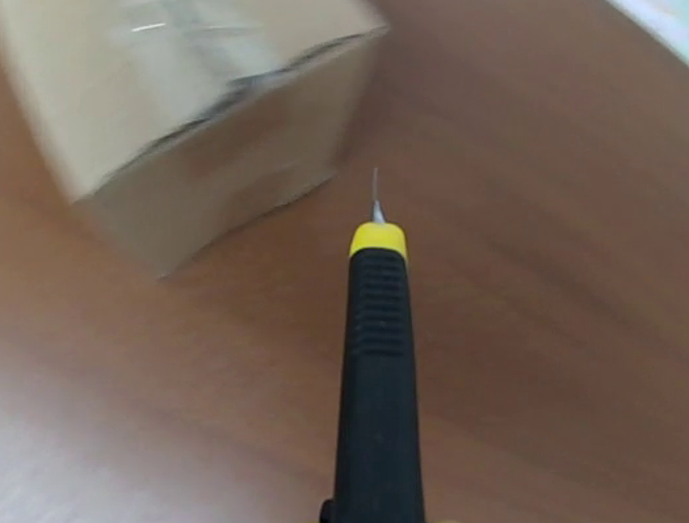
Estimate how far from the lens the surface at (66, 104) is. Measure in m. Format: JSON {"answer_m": 0.172}
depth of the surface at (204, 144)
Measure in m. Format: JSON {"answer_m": 0.204}
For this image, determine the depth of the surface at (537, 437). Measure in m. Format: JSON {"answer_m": 0.356}
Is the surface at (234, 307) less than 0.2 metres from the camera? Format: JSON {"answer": false}
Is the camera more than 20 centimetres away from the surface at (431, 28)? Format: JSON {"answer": true}
